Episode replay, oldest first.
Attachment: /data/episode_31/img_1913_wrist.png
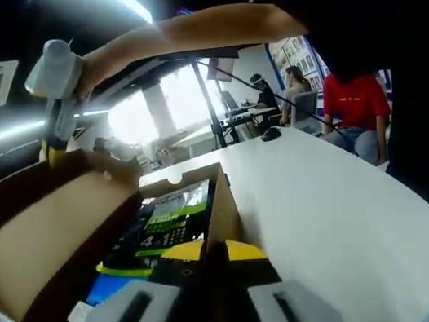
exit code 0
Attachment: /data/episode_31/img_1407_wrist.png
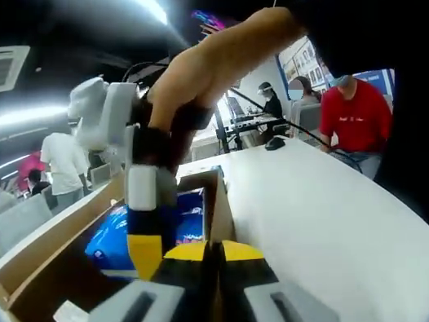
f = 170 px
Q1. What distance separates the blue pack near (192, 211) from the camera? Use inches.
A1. Roughly 6.9 inches

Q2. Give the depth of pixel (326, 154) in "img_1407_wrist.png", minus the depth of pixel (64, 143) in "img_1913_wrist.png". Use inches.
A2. 10.2 inches

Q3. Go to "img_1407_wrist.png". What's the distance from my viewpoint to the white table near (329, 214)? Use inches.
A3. Roughly 8.5 inches

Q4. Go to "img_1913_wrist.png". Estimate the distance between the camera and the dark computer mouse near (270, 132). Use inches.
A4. Roughly 27.8 inches

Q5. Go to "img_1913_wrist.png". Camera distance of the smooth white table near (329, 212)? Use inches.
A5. Roughly 7.8 inches

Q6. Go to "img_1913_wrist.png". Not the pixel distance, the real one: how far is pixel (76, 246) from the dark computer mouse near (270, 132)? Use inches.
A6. Roughly 28.8 inches

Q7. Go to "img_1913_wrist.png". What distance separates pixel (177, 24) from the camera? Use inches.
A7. Roughly 7.8 inches

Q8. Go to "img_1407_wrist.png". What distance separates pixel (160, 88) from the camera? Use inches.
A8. Roughly 5.6 inches

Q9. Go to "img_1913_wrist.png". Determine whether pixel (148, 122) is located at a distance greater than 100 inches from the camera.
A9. Yes

